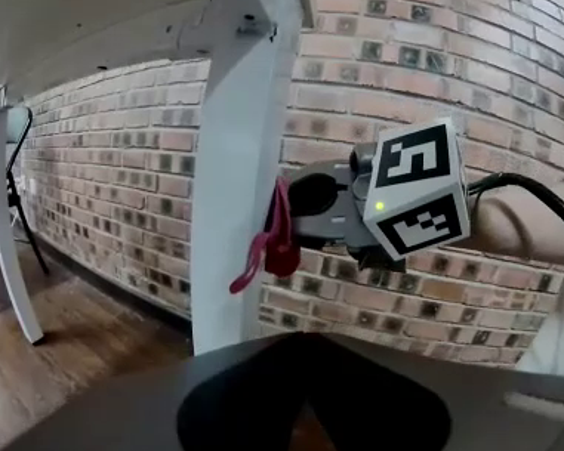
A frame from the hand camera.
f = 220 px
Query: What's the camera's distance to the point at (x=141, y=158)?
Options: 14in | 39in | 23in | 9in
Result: 23in
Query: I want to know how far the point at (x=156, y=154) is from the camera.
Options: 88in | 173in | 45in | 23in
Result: 23in
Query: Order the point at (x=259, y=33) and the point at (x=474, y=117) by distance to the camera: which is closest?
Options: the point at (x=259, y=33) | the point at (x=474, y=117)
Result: the point at (x=259, y=33)
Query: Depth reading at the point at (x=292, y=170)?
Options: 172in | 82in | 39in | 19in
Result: 19in
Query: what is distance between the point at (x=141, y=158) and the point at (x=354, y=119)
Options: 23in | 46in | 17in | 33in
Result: 23in
